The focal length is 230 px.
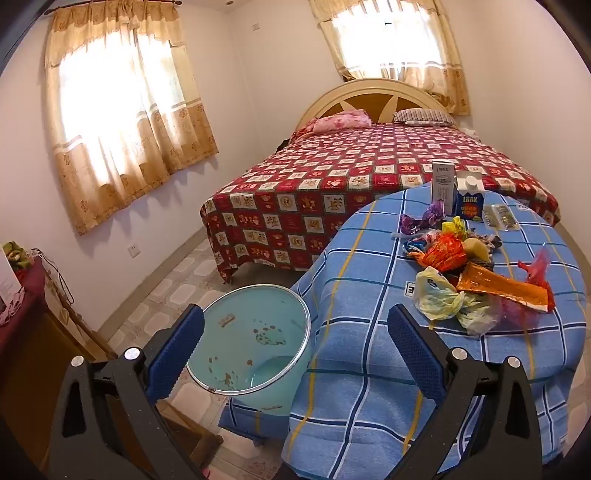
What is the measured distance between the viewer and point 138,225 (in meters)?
1.45

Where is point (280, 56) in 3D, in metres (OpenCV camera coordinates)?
(-0.188, -2.327, 2.135)

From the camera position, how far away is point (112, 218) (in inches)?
48.48

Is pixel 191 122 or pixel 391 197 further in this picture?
pixel 191 122

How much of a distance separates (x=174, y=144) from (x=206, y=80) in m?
0.94

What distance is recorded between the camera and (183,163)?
67.22 inches

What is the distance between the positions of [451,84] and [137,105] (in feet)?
9.99

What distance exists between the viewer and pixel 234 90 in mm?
2281

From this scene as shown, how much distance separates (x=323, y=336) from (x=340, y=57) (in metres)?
2.80

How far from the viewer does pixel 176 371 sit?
0.241 feet

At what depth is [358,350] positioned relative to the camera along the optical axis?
26.3 cm

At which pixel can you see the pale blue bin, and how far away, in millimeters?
(255, 339), 485 millimeters

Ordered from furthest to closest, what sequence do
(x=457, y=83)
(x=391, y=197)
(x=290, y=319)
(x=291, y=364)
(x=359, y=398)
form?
(x=457, y=83), (x=391, y=197), (x=290, y=319), (x=291, y=364), (x=359, y=398)

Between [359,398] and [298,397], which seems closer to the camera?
[359,398]

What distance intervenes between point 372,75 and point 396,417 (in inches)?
112.56

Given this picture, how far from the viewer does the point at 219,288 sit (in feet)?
4.59

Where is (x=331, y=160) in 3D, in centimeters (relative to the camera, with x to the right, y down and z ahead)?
(18.4, -42.8, 112.2)

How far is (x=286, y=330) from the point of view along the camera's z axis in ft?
1.53
